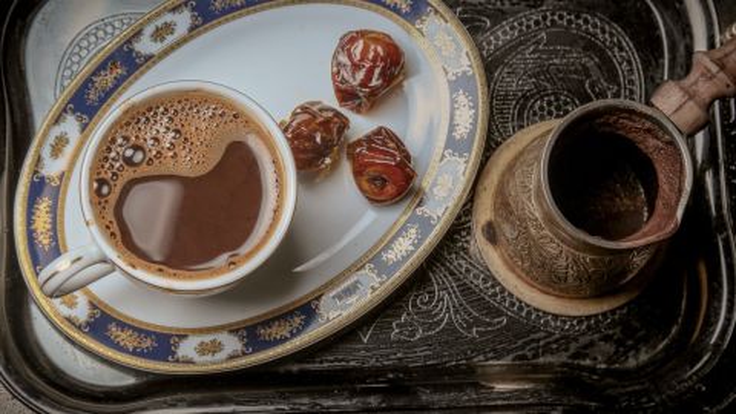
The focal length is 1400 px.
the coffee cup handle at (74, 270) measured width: 0.01 metres
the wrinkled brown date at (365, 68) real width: 0.02 metres
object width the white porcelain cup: 0.06 metres
